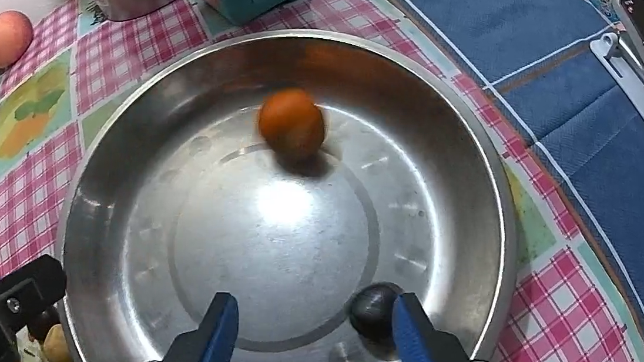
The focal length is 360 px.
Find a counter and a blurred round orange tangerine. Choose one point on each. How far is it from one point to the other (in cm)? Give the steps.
Counter: pixel (603, 293), depth: about 14.6 cm
Blurred round orange tangerine: pixel (291, 126), depth: about 18.3 cm
Difference in the image plane: about 19.2 cm
Depth difference = 18.3 - 14.6 = 3.7 cm
Distance = sqrt(difference in the image plane^2 + depth difference^2) = sqrt(19.2^2 + 3.7^2) = 19.6 cm
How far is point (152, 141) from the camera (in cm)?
20.6
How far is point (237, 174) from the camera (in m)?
0.203
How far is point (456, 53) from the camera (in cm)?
21.6
